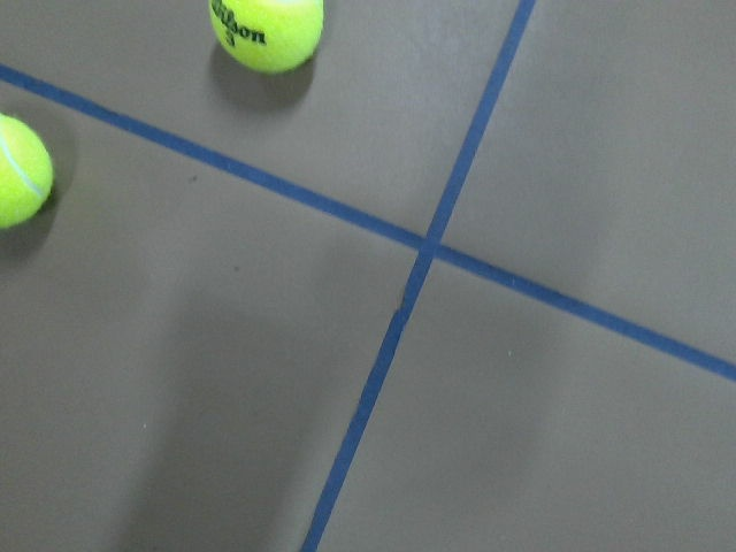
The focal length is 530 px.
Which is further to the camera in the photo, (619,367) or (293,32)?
(619,367)

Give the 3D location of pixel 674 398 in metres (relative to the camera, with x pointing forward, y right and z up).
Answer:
(0.338, 0.194, -0.079)

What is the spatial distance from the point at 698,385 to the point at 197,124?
36.6 cm

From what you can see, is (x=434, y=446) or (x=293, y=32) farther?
(x=434, y=446)

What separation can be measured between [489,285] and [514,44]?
163mm

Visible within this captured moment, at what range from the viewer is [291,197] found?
0.346m

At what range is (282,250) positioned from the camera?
13.54 inches

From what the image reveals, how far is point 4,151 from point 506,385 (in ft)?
1.059

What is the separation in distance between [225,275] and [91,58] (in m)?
0.173

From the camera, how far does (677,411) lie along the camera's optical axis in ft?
1.107

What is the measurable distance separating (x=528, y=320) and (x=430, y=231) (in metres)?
0.085

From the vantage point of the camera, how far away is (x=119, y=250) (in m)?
0.343

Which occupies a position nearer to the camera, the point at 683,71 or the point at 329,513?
the point at 329,513

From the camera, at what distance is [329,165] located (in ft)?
1.144

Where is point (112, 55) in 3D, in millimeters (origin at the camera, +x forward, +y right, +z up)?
(354, -172, 146)

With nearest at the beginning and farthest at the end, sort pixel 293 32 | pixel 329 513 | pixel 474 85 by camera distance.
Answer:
pixel 293 32 → pixel 329 513 → pixel 474 85

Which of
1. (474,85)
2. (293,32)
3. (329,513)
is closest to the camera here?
(293,32)

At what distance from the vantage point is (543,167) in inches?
13.81

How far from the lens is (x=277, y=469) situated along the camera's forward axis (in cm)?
33.2

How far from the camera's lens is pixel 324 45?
1.161 ft

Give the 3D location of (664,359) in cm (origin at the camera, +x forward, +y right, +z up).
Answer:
(34.0, 18.9, -5.5)

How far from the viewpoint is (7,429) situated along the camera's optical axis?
333mm

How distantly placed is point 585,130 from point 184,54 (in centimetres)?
27.2
